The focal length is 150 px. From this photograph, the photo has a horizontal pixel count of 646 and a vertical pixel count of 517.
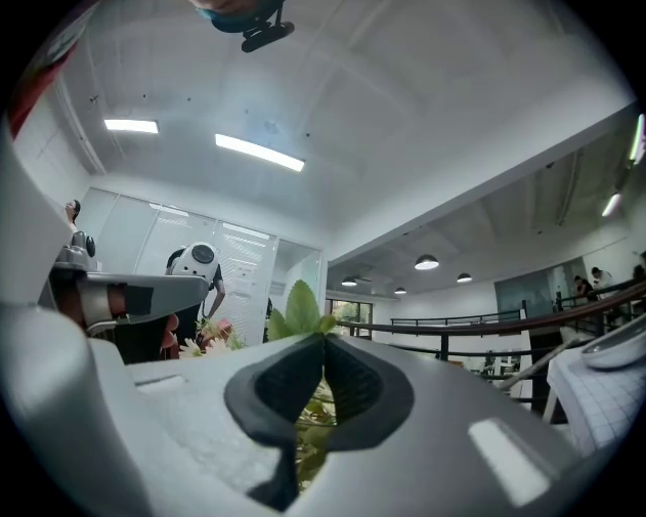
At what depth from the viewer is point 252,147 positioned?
159.1 cm

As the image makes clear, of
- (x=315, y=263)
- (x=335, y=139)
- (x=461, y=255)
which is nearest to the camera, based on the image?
(x=335, y=139)

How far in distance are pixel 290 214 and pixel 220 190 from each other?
1474 mm

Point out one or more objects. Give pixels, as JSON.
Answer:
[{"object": "leaf", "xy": [300, 309]}]

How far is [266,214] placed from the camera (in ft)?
9.47

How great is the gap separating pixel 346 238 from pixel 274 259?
1.38 meters

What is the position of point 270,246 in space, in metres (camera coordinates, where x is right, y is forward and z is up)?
(-0.965, 2.766, 0.226)

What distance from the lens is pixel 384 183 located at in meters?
2.19

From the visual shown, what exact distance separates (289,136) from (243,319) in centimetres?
314.2

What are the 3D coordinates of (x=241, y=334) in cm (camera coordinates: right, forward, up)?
(-129.3, 213.5, -119.5)

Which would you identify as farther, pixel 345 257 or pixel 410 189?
pixel 345 257

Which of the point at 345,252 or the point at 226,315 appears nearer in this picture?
the point at 226,315

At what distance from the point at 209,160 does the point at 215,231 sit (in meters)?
1.55

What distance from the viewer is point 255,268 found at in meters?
2.51

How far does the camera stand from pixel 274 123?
1315mm

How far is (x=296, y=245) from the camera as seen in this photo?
2997 millimetres

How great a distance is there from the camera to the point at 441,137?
130.6cm

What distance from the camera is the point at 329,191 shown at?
3.27m
